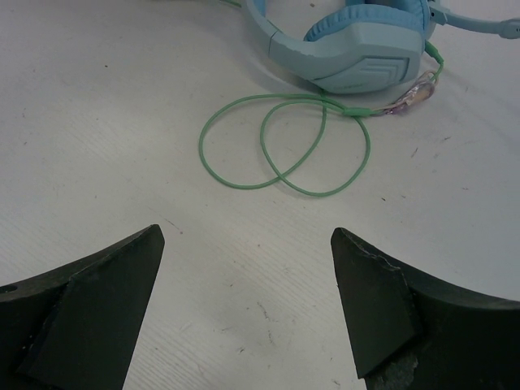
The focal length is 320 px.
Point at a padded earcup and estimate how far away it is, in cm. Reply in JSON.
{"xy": [338, 20], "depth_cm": 28.9}
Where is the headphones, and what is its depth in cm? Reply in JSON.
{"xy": [366, 48], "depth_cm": 28.2}
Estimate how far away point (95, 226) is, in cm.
29.2
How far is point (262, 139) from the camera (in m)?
0.330
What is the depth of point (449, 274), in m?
0.298
